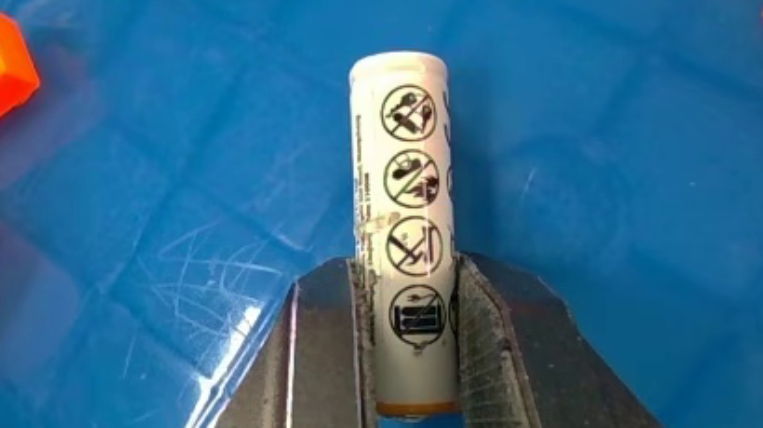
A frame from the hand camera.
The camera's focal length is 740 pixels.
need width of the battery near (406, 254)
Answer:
0.5in.
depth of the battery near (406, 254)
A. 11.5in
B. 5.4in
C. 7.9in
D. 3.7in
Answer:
D. 3.7in
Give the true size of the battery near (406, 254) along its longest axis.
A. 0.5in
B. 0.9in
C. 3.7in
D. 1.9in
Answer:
D. 1.9in
